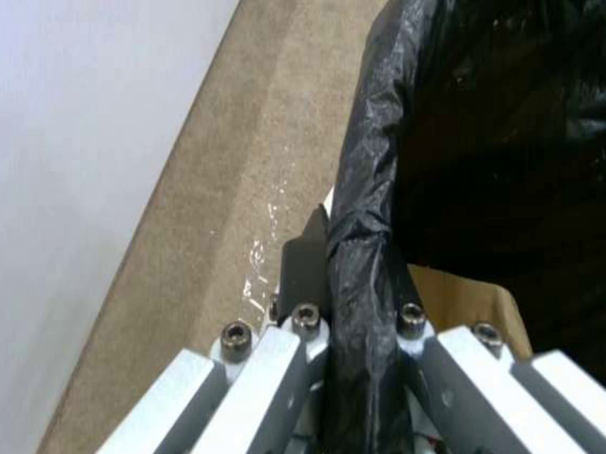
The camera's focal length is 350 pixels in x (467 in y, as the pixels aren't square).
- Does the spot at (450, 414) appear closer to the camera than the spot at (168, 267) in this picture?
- Yes
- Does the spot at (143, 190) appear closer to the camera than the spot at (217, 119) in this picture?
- Yes
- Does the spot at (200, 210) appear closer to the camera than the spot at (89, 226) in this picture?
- No
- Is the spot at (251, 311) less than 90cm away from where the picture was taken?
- Yes
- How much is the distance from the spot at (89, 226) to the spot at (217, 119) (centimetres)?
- About 31.2cm
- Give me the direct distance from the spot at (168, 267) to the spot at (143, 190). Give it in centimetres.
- About 10.4cm
